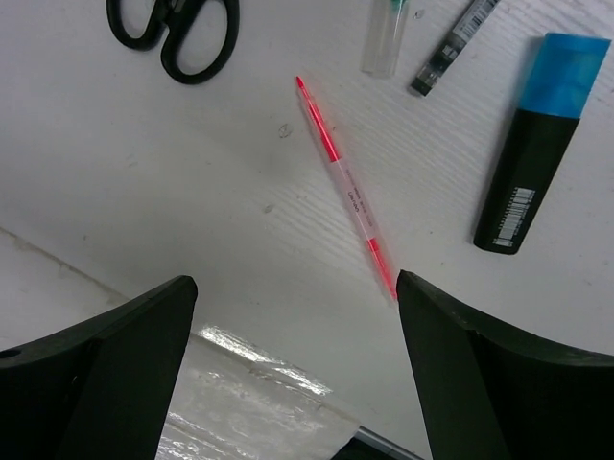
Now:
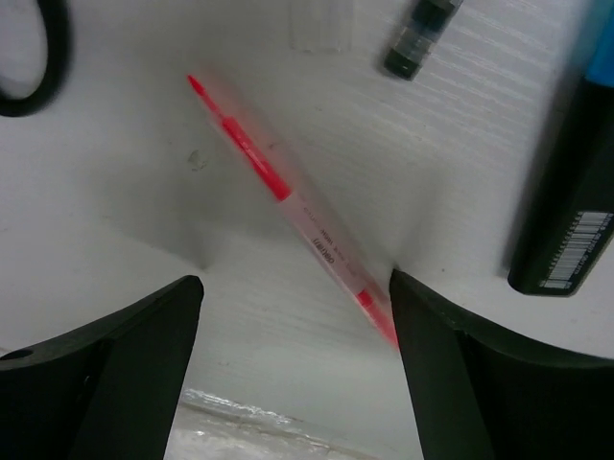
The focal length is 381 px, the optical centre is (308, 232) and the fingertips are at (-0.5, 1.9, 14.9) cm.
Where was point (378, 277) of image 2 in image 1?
[386, 231]
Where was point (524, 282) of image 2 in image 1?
[483, 241]
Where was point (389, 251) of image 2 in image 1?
[396, 214]
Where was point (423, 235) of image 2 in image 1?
[420, 203]
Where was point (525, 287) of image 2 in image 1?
[484, 244]
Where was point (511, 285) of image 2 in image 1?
[475, 244]
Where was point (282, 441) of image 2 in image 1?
[283, 391]
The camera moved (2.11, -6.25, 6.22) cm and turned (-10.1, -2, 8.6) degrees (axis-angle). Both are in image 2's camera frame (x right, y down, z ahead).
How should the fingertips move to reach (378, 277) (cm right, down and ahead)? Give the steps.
In image 1: (386, 231)
Lens distortion: small
Without the rotation = (386, 231) rotated by (10.1, 2, -8.6) degrees = (395, 150)
Shift in y = 150 - 277 = -127 px
Pixels from centre = 150 - 232 = -82 px
Depth = (focal length × move down - pixels from centre × move ahead) / shift = (381 × (-6.25) - (-82) × 6.22) / (-127) = (-2381.25 - (-510.04)) / (-127) = -1871.21 / (-127) = 14.7 cm
Right of the camera = (x - centre x) × depth / focal length = (378 - 308) × 14.7 / 381 = 2.7 cm
Down from the camera = (y - centre y) × depth / focal length = (277 - 232) × 14.7 / 381 = 1.7 cm
Offset = (right, down, depth) - fingertips = (2.7, 1.7, 14.7) - (-0.5, 1.9, 14.9) = (3.2, -0.2, -0.2) cm
Between the fingers? maybe
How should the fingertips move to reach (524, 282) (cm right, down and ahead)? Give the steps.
In image 1: (483, 241)
Lens distortion: small
Without the rotation = (483, 241) rotated by (10.1, 2, -8.6) degrees = (497, 145)
Shift in y = 145 - 282 = -137 px
Pixels from centre = 145 - 232 = -87 px
Depth = (focal length × move down - pixels from centre × move ahead) / shift = (381 × (-6.25) - (-87) × 6.22) / (-137) = (-2381.25 - (-541.14)) / (-137) = -1840.11 / (-137) = 13.4 cm
Right of the camera = (x - centre x) × depth / focal length = (524 - 308) × 13.4 / 381 = 7.6 cm
Down from the camera = (y - centre y) × depth / focal length = (282 - 232) × 13.4 / 381 = 1.8 cm
Offset = (right, down, depth) - fingertips = (7.6, 1.8, 13.4) - (-0.5, 1.9, 14.9) = (8.1, -0.1, -1.5) cm
Between the fingers? no
